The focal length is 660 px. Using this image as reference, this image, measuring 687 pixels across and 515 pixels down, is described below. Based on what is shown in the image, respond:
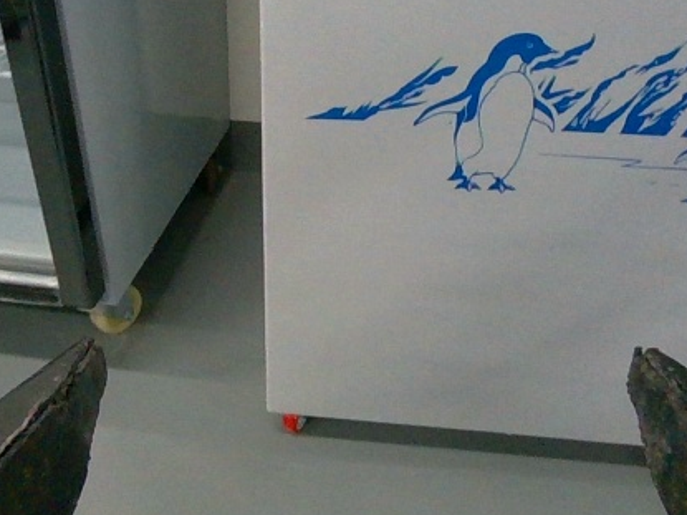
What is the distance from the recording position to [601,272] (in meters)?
0.550

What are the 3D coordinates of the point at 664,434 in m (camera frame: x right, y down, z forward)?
(0.044, 0.024, 0.095)

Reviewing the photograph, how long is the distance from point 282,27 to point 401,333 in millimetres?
295

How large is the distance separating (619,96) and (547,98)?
49mm

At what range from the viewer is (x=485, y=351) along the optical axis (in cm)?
61.2

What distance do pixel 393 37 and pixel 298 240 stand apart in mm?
190

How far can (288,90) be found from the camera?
0.484 meters

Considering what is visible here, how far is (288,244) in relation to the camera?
22.32 inches

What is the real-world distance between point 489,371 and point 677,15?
1.106ft

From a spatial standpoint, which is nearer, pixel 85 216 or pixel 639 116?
pixel 639 116

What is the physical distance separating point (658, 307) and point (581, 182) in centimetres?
13.7

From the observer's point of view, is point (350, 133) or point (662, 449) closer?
point (662, 449)

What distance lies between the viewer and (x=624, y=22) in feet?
1.448

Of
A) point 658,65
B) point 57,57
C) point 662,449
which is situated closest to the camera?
point 662,449

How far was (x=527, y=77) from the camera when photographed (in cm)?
46.7

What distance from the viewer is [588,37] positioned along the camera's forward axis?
1.471 ft

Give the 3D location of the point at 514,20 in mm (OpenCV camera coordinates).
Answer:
(115, -160, 446)

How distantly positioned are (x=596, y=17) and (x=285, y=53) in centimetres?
21.3

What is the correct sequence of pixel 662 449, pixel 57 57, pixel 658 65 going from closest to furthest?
pixel 662 449
pixel 658 65
pixel 57 57

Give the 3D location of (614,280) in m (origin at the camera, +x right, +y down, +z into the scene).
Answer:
(0.221, 0.019, 0.552)

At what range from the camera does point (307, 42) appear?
0.463 m

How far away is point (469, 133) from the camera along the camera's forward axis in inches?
19.46

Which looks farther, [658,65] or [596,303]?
[596,303]
